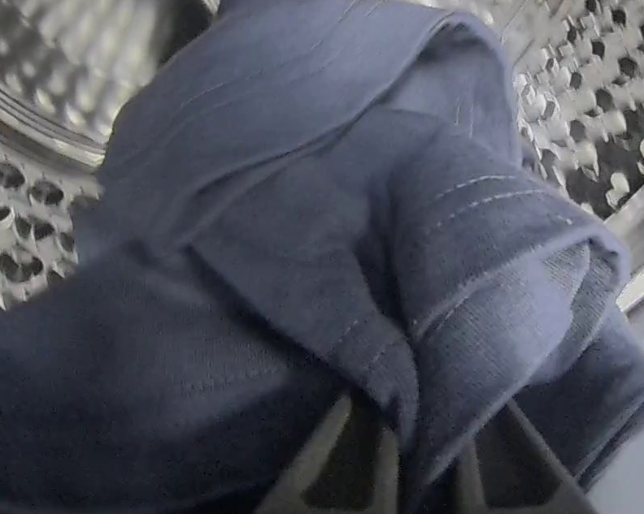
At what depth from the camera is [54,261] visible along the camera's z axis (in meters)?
0.233

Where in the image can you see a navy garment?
(286, 235)

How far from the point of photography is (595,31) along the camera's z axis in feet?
0.687

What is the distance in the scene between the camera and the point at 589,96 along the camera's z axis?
8.65 inches

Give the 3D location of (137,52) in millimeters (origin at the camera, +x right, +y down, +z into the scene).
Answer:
(-119, -116, 233)

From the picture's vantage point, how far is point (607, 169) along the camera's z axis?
21.0 centimetres

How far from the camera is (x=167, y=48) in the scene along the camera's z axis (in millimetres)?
231

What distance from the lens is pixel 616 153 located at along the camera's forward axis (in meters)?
0.203

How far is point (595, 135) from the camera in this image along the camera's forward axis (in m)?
0.217

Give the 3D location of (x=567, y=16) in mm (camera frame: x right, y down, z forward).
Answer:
(171, -163, 228)

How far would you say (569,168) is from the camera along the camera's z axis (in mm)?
234
